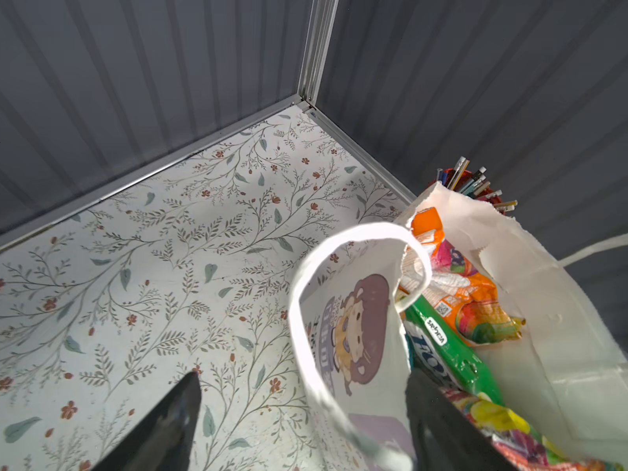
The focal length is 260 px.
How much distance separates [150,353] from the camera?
0.340 meters

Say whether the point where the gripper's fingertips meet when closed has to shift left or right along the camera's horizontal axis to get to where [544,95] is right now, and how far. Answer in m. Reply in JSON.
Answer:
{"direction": "right", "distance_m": 0.337}

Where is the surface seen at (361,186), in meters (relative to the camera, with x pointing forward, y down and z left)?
(0.561, -0.096, -0.099)

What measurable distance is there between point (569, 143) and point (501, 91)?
0.120m

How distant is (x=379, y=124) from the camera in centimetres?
61.0

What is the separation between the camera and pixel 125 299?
36.2 centimetres

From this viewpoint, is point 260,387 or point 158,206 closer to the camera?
point 260,387

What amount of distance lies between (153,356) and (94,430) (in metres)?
0.087

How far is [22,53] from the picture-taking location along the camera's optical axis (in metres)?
0.281

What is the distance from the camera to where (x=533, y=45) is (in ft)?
1.238

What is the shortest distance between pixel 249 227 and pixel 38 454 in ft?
1.169

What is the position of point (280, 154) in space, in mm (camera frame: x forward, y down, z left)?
(553, -160, 72)

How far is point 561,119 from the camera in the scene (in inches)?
15.65

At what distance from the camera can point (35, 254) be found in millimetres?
362

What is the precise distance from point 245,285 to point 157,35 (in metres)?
0.362

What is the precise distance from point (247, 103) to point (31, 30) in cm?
35.3

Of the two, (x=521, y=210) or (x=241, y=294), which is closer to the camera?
(x=241, y=294)

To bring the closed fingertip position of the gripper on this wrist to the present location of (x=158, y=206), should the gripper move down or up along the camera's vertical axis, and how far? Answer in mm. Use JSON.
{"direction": "up", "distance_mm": 98}

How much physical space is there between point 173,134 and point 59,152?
0.174 metres

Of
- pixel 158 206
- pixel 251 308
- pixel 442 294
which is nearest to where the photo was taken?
pixel 442 294

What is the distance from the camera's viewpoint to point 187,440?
0.270ft

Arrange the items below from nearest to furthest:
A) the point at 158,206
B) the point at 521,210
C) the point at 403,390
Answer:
the point at 403,390 → the point at 158,206 → the point at 521,210

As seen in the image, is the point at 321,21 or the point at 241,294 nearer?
the point at 241,294

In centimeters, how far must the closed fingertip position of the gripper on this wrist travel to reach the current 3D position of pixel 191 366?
31.8

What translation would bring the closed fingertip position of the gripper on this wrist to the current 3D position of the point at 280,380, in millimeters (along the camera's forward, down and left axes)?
(270, 136, 42)

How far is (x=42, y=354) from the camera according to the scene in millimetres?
314

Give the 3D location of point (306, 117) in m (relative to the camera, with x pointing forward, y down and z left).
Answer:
(0.624, -0.261, 0.019)
